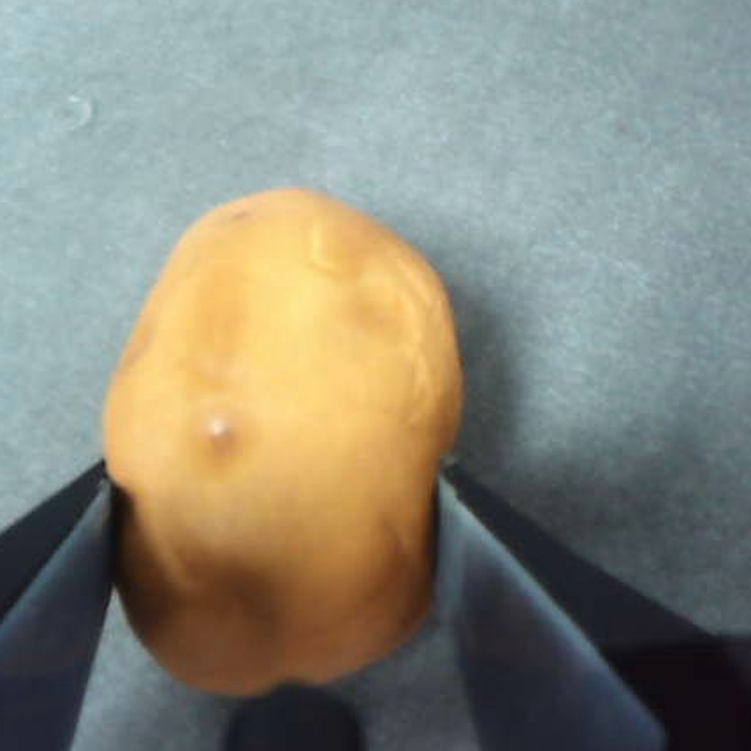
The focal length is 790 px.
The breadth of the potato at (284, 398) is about 2.0 in.
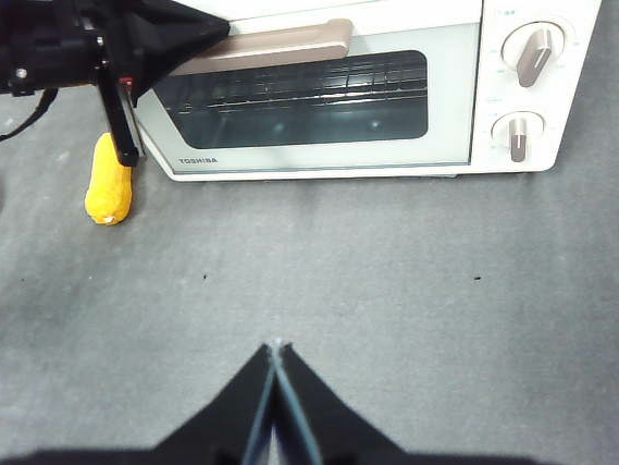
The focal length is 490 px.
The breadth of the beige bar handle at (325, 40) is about 0.9 in.
